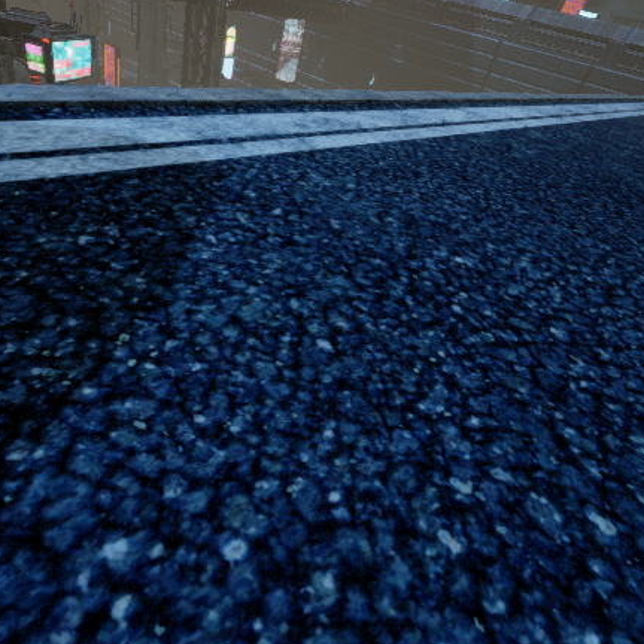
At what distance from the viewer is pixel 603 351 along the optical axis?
5.20ft

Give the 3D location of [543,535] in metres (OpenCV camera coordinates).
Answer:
(0.41, 0.41, 0.94)

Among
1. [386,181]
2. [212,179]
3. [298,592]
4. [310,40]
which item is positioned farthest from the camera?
[310,40]

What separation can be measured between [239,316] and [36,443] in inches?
22.9

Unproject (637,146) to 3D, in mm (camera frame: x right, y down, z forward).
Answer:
(3287, -1841, 5390)

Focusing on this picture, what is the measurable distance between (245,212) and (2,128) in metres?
1.14

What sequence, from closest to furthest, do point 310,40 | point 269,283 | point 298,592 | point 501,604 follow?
1. point 298,592
2. point 501,604
3. point 269,283
4. point 310,40

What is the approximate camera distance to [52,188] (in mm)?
1579

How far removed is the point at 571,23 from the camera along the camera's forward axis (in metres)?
31.2

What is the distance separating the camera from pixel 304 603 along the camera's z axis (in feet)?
2.35

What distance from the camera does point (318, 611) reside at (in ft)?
2.33

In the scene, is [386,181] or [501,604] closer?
[501,604]

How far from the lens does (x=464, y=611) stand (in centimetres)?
78

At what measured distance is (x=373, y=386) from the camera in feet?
3.82

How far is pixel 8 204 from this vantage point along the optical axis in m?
1.42

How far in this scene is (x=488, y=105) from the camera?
5774 millimetres

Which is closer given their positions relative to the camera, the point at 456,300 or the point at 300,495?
the point at 300,495

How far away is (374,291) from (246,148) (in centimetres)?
130

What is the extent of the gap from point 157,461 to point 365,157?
2329 mm

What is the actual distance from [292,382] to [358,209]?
1.18 m

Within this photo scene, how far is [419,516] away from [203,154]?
1880mm

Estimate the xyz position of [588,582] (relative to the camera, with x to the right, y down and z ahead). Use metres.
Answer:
(0.47, 0.46, 0.88)

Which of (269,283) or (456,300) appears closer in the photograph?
(269,283)
